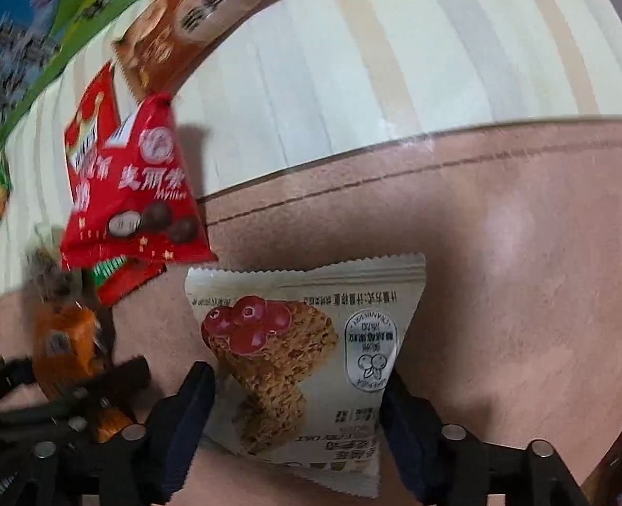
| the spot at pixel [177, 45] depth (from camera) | 4.3 inches |
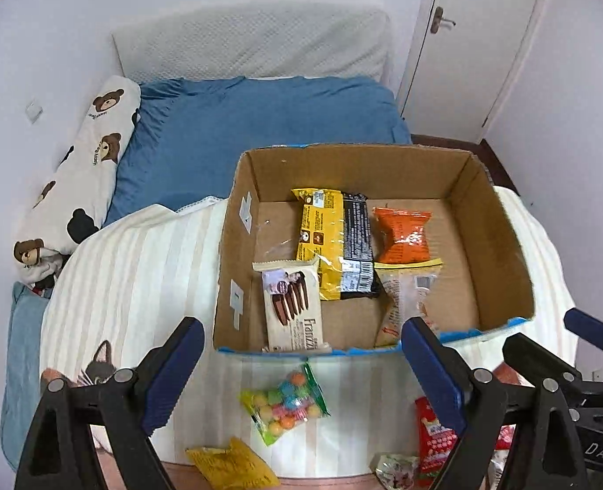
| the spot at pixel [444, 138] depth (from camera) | 71.6 inches |
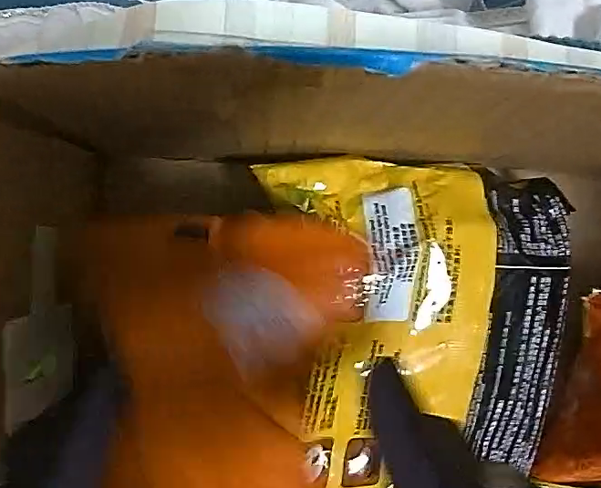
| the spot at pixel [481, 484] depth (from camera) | 3.0 inches |
